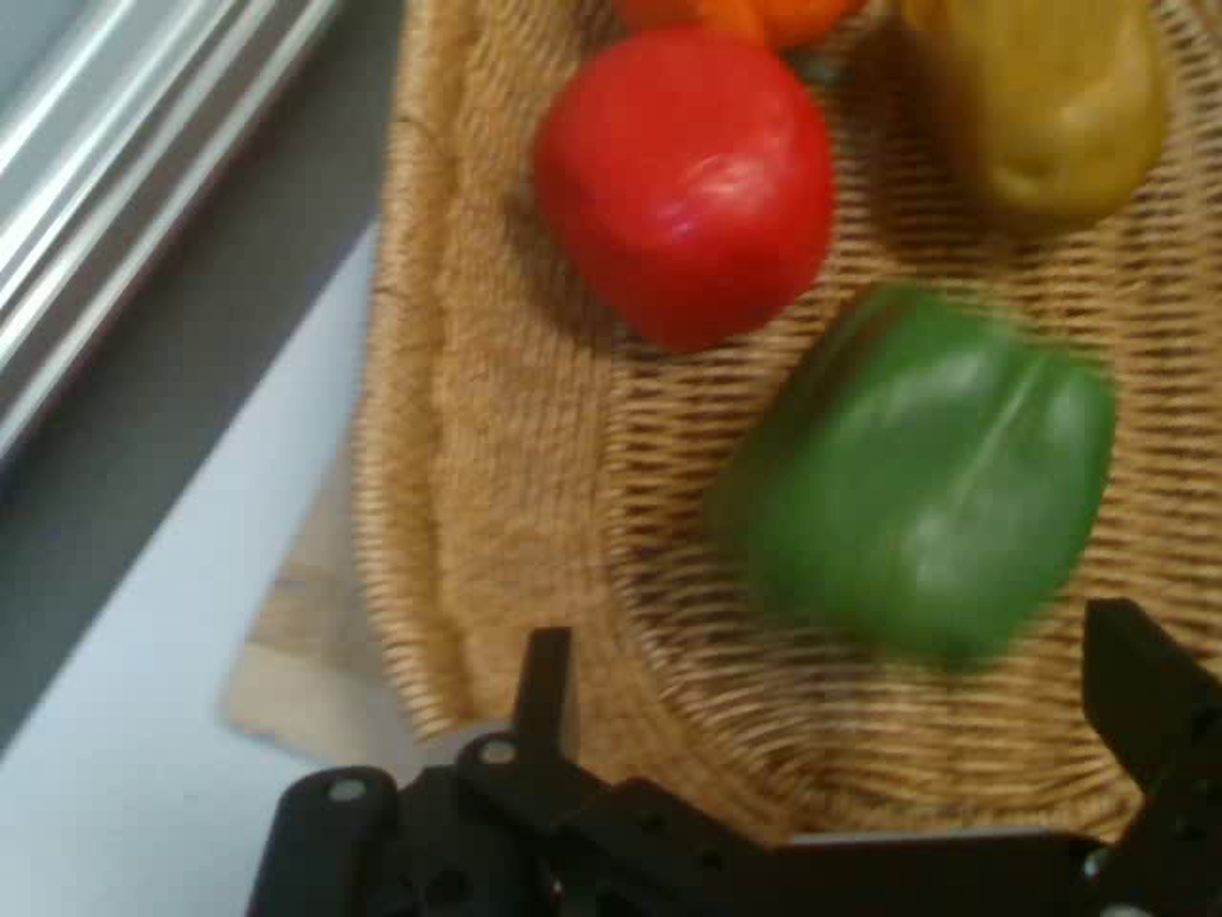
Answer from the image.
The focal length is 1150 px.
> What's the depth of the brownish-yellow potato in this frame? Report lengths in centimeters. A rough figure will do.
28 centimetres
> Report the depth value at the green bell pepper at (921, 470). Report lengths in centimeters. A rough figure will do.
23 centimetres
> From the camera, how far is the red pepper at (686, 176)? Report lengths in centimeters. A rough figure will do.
26 centimetres
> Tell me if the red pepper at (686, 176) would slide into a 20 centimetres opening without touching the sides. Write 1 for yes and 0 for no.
1
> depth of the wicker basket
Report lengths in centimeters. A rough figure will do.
29 centimetres
